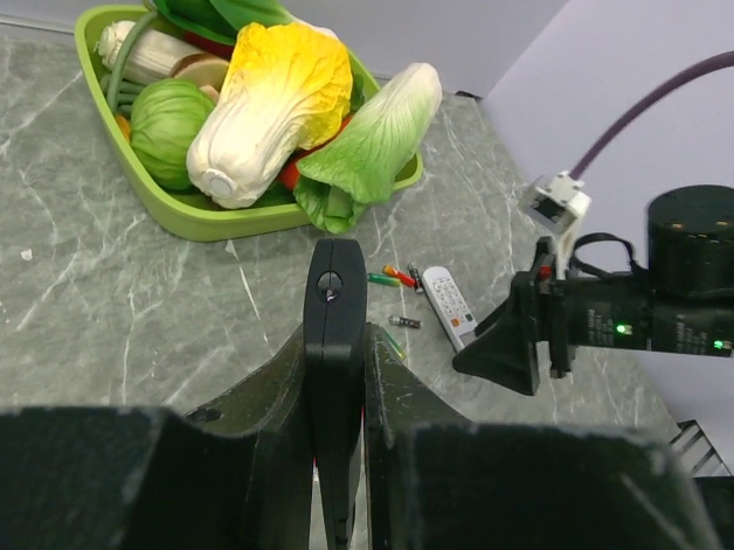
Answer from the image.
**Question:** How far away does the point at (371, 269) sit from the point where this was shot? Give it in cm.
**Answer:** 56.4

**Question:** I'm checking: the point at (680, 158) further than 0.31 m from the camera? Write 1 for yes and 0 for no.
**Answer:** 1

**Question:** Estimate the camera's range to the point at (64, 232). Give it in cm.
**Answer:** 40.7

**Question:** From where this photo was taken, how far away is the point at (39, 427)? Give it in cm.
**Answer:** 3.4

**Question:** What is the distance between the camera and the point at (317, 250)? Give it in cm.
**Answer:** 11.3

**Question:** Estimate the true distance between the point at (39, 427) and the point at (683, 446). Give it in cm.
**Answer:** 87.2

